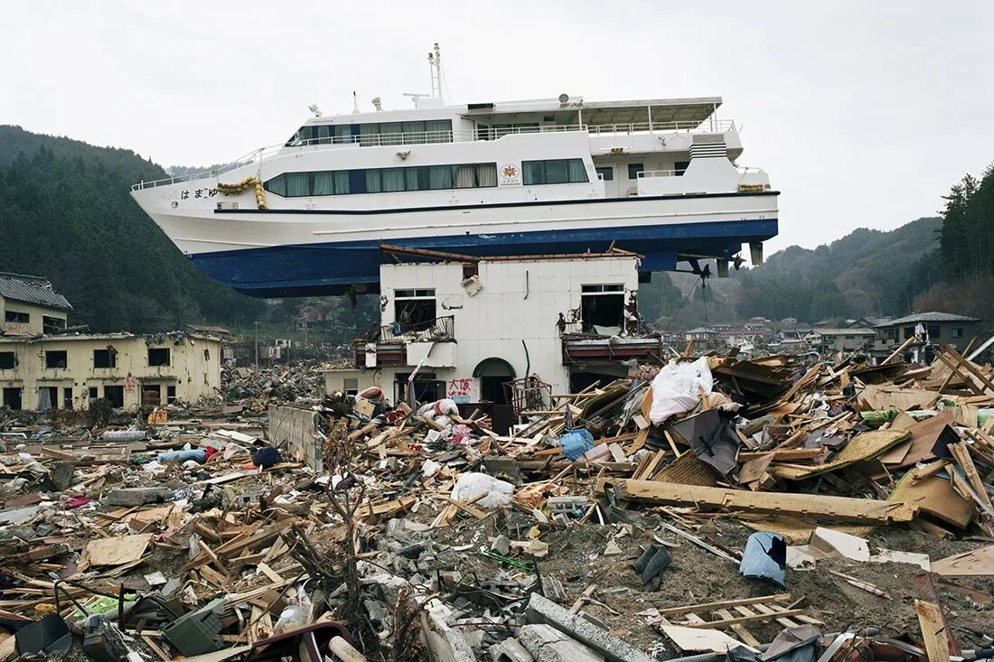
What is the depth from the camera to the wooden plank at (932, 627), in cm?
457.0
